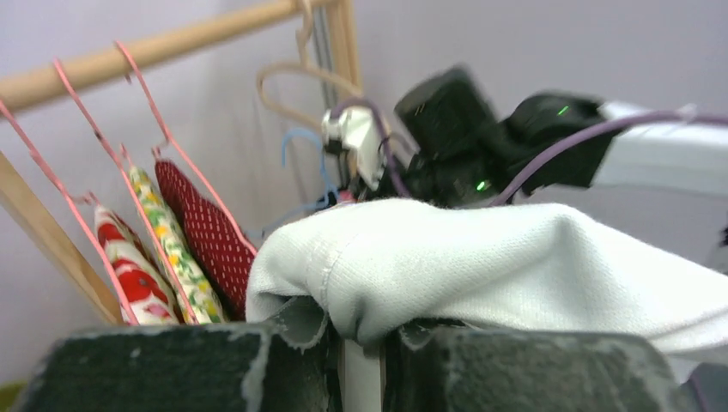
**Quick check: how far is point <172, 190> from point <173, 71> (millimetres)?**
approx 265 mm

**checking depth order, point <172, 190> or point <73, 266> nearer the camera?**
The nearer one is point <73, 266>.

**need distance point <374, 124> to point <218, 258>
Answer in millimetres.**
Roughly 244 mm in a straight line.

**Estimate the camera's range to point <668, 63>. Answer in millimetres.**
It's roughly 543 mm from the lens.

